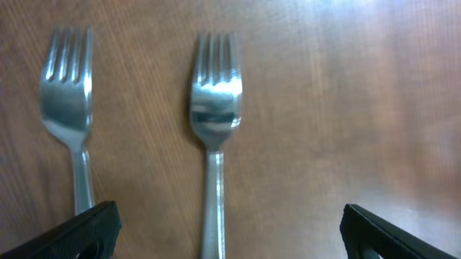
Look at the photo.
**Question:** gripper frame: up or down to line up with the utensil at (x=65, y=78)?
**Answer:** Up.

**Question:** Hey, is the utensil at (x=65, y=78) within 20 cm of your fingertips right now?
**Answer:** Yes.

